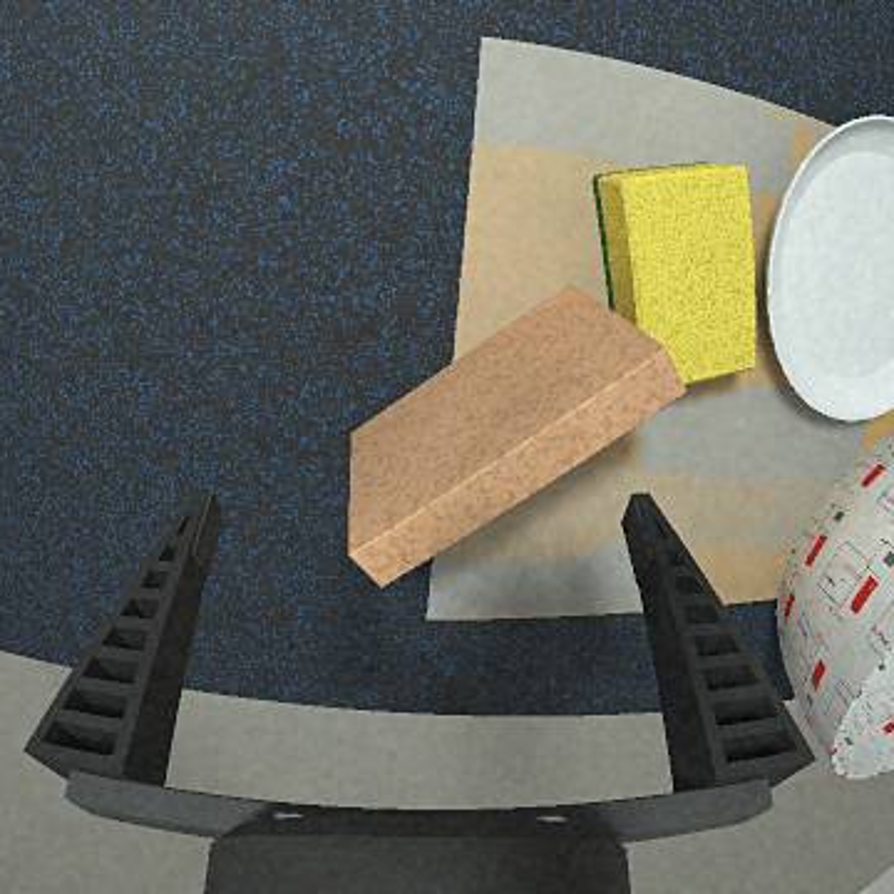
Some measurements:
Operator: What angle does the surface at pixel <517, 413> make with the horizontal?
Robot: 90 deg
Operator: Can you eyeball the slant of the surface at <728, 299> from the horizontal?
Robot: 0 deg
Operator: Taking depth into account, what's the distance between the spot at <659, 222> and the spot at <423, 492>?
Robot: 14 centimetres
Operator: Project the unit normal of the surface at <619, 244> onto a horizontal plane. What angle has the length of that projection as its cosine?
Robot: 1 deg
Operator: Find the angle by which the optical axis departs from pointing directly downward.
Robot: 28 deg
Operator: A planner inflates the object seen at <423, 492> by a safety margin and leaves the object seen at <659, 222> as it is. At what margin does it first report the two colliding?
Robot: 1 centimetre
